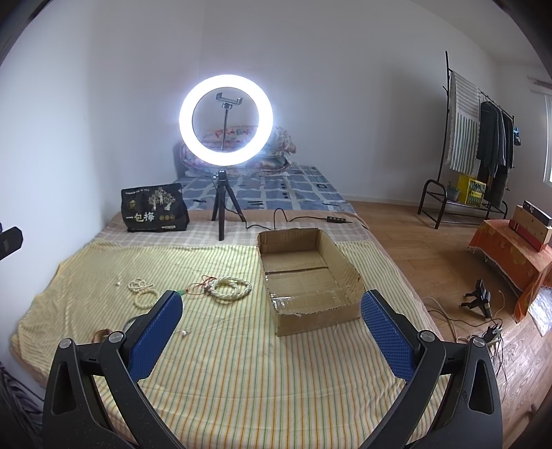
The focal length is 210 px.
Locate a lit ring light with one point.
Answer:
(226, 119)

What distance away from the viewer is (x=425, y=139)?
158.2 cm

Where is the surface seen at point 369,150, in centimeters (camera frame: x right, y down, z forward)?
(89.7, -72.8, 170.2)

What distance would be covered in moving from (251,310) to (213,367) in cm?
13.4

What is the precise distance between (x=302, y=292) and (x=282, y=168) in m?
1.057

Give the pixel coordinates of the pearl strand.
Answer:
(229, 288)

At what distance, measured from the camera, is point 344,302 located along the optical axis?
385mm

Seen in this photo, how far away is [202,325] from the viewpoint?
1.115 feet

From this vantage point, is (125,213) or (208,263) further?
(125,213)

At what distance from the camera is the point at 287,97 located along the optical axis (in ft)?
4.986

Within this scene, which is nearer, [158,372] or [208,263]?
[158,372]

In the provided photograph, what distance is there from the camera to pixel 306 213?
783 millimetres

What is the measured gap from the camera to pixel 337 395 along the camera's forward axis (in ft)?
0.744

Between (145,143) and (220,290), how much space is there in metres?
0.898

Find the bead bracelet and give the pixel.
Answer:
(143, 294)

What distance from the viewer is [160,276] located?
0.444 m

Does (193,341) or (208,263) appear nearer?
(193,341)

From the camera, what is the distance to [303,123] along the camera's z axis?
161.9 cm

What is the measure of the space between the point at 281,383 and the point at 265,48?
2.033 meters

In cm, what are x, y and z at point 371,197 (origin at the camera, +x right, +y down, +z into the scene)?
(97.9, -32.2, 191.7)
